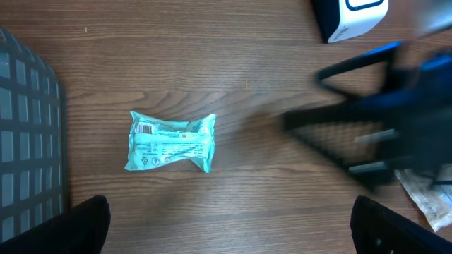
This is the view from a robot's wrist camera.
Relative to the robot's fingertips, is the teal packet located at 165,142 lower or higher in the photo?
higher
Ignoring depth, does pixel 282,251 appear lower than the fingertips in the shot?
yes
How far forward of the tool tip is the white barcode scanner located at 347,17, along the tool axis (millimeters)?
315 millimeters
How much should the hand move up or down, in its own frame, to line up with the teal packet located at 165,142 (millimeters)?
86 millimeters down
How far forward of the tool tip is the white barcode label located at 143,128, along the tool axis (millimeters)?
217 millimeters
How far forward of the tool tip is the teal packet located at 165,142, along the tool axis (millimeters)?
207 millimeters
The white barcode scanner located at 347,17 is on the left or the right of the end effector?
right
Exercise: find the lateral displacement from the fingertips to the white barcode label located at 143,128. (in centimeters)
11.7 centimeters to the left
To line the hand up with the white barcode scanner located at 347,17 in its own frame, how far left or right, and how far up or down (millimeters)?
184 millimeters to the right, 71 millimeters up
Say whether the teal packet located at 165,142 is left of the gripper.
yes
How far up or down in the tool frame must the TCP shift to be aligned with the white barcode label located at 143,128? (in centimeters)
7.0 centimeters down
